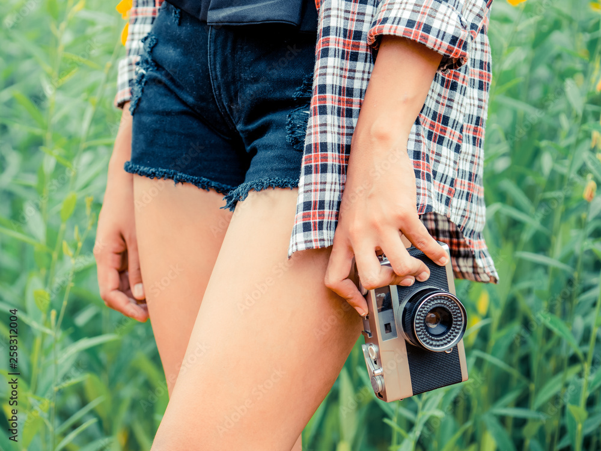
Give an estimate of the distance between the camera lens at [431, 319] and the camera lens ring at [454, 327].
(1) 39 mm (2) 18 mm
(2)
what is distance of point [303, 119] to the camera
(1) 561 mm (2) 1151 mm
(1)
If I'm looking through this camera, how far away is the camera lens ring at [454, 327]?
(1) 123 mm (2) 58 mm (3) 262 mm (4) 554 mm
(4)
Length of the straight line joining the vintage camera at [414, 334] and point [278, 325]?
(1) 191 mm (2) 98 mm
(2)
distance camera the vintage camera at [414, 334]
(1) 1151 mm (2) 536 mm
(2)
